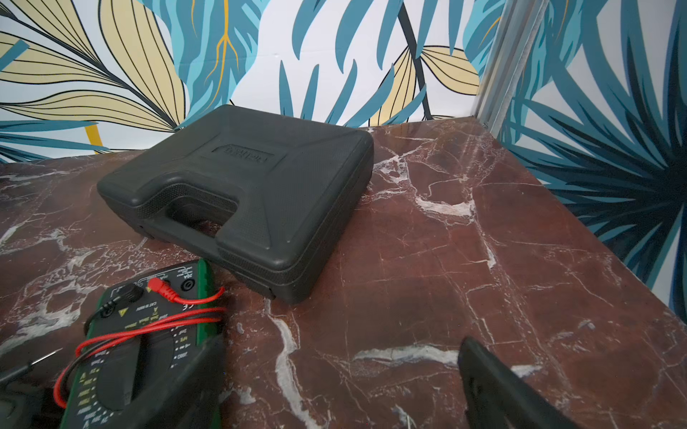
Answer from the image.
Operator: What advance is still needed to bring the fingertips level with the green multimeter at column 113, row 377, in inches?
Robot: 1.1
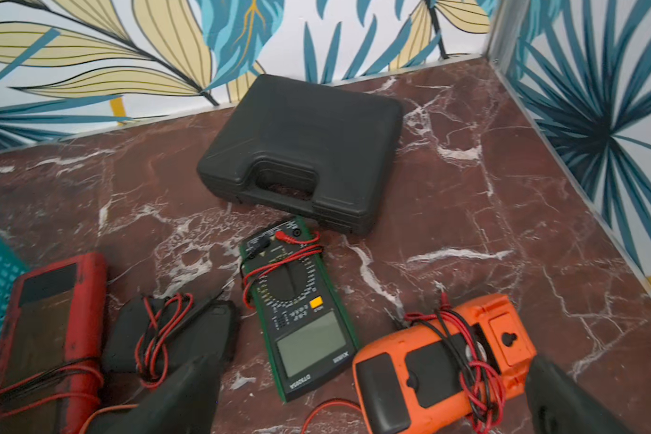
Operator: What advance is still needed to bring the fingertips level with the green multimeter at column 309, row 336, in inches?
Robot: 6.5
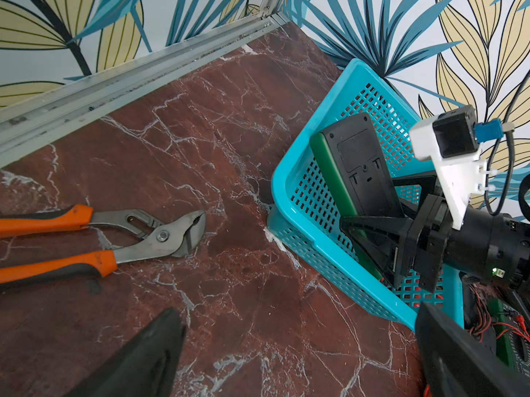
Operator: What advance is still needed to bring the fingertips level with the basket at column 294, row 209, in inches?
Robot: 5.1
